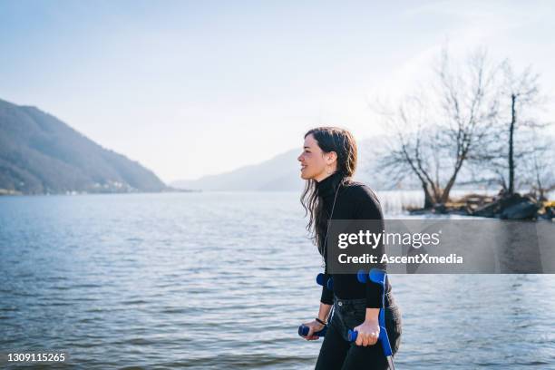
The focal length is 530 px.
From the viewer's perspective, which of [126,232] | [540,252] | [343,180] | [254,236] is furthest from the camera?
[126,232]

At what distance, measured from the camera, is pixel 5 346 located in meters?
9.39

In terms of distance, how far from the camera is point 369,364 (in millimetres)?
3232

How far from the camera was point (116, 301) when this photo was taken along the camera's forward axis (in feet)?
45.1

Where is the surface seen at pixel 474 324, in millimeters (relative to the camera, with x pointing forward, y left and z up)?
(9797, -3617, -2553)

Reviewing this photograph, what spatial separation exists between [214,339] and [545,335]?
5.56 meters

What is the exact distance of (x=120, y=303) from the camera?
1345 cm

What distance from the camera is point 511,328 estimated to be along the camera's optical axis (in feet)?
30.6

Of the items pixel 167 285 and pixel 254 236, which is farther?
pixel 254 236

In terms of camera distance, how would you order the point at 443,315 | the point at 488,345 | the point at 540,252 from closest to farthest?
the point at 488,345 < the point at 443,315 < the point at 540,252

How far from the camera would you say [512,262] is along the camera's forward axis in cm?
1745

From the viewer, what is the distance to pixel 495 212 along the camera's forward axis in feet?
112

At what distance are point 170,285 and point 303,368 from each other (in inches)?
359

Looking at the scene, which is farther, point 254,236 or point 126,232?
point 126,232

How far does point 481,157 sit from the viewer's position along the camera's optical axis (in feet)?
132

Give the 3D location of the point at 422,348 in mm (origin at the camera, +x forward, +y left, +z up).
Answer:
(8375, -2268, -2566)

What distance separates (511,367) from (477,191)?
133ft

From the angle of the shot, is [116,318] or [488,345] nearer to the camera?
[488,345]

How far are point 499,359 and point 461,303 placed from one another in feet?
13.6

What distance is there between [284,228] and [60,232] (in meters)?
18.5

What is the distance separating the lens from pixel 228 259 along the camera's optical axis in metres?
22.5

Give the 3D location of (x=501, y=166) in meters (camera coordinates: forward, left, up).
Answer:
(38.41, -16.07, 1.34)

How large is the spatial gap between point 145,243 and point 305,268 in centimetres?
1594
